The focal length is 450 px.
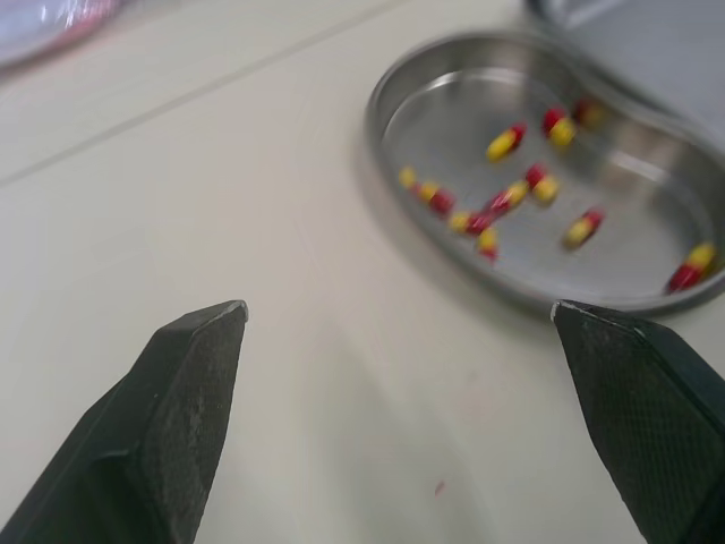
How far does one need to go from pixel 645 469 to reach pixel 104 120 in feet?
1.06

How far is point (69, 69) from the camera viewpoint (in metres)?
0.32

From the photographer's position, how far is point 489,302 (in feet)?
0.59

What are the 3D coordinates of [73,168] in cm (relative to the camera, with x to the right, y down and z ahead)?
(-17.3, -6.3, 26.0)

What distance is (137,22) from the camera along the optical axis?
33.6 cm

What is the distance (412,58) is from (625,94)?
0.10 metres

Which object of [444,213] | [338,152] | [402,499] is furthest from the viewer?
[338,152]

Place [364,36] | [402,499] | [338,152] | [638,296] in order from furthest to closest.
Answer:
[364,36]
[338,152]
[638,296]
[402,499]

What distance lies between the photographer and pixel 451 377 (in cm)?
16.6

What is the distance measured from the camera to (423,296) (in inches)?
7.27

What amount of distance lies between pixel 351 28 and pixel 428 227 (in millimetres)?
177

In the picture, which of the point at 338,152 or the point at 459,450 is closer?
the point at 459,450

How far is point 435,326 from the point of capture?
0.18 m

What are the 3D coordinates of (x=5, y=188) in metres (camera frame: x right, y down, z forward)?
(-0.213, -0.051, 0.259)

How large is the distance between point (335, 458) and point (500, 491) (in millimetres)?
56

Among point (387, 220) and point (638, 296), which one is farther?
point (387, 220)

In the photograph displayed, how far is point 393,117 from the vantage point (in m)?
0.23

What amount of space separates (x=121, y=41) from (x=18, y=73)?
0.08m

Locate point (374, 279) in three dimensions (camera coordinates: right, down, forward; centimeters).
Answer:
(0.4, 0.2, 19.1)

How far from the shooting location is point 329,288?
191 mm

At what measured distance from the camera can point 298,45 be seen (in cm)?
29.0
